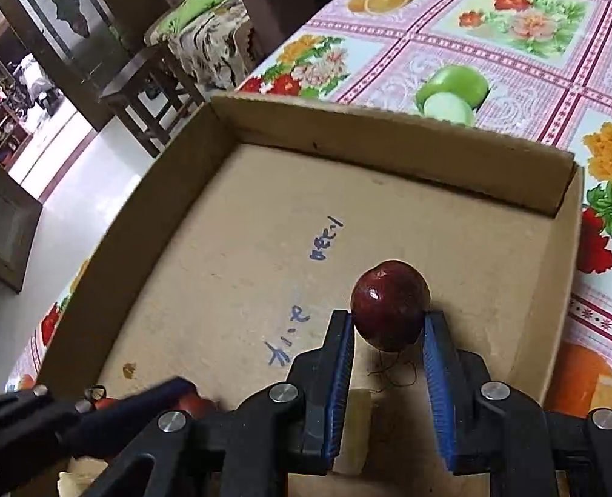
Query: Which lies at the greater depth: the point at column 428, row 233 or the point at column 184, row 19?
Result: the point at column 184, row 19
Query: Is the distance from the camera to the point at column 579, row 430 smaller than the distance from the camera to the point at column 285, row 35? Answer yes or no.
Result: yes
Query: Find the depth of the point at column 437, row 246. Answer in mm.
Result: 148 millimeters
